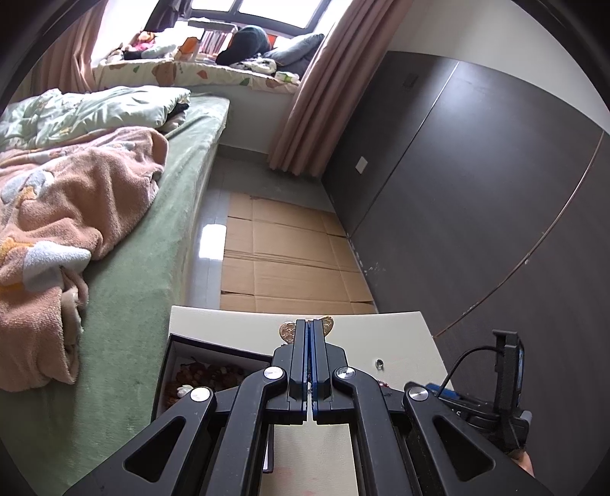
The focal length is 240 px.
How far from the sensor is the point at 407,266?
2.951 ft

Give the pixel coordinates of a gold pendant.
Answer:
(287,331)

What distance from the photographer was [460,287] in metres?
0.659

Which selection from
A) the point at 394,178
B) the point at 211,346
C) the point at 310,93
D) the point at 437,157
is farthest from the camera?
the point at 310,93

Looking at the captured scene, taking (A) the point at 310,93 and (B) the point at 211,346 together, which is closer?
(B) the point at 211,346

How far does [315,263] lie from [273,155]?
32.27 inches

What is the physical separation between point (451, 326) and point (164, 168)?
0.941 metres

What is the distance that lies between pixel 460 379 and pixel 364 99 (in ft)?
5.410

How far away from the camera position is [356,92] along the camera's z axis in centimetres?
116.9

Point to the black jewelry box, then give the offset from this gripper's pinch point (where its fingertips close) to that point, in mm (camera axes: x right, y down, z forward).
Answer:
(214, 372), offset (-91, 70, 71)

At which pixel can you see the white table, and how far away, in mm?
(236, 324), 277 mm

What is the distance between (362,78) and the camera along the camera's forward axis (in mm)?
1085

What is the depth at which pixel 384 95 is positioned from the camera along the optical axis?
1078 millimetres

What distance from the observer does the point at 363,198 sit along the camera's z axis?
1227 mm

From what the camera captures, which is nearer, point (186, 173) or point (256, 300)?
point (186, 173)

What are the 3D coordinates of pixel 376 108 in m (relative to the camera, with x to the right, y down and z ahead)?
(0.420, -0.949, 1.152)

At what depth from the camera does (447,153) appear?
2.373 ft

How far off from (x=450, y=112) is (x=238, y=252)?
1.086 meters

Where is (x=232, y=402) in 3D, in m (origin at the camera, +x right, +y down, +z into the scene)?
(-0.026, 0.048, 0.070)

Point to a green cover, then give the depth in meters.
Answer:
[126,247], 0.271 meters

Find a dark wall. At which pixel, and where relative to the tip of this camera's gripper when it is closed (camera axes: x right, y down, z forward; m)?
(477,190), offset (0.578, -0.288, 0.483)

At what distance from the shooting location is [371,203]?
3.814 ft
